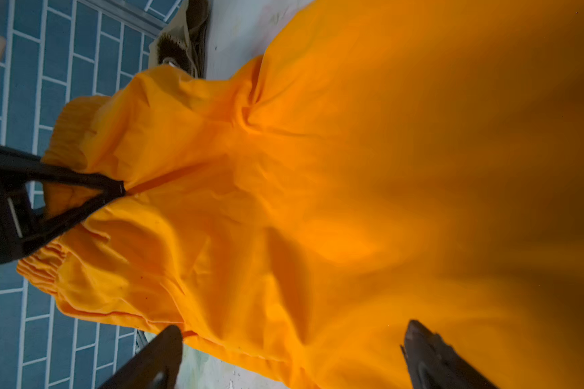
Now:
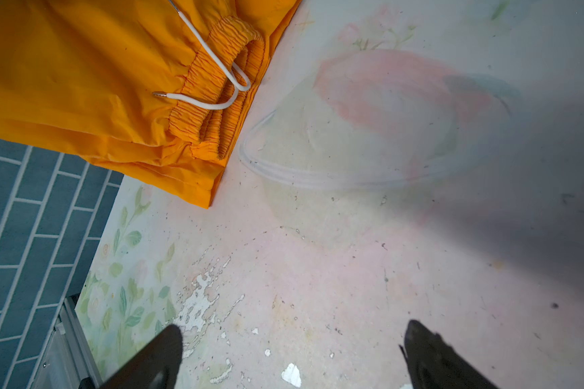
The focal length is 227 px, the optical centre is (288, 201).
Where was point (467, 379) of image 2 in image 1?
on the gripper
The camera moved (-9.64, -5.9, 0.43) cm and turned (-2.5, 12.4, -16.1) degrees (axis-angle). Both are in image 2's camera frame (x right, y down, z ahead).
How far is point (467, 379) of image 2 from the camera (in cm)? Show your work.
In image 1: it moves with the camera, so can't triangulate
Estimated depth ≈ 6.3 cm
